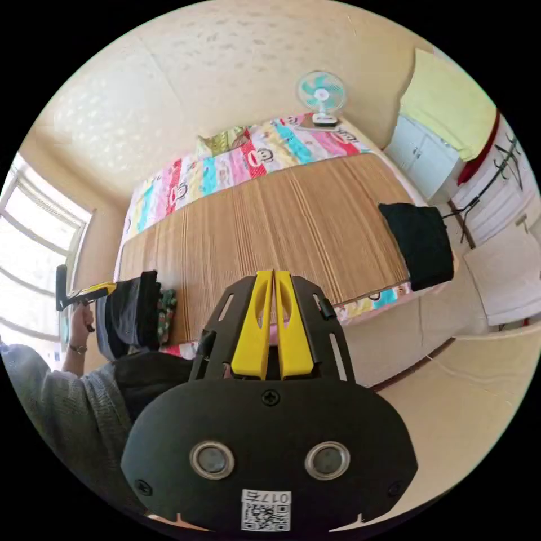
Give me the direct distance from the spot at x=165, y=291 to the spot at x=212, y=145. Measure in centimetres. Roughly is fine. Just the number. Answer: 126
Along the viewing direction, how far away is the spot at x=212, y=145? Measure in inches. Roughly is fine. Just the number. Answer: 40
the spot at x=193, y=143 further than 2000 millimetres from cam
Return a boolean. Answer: False
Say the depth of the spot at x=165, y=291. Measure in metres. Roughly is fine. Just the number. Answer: 0.77
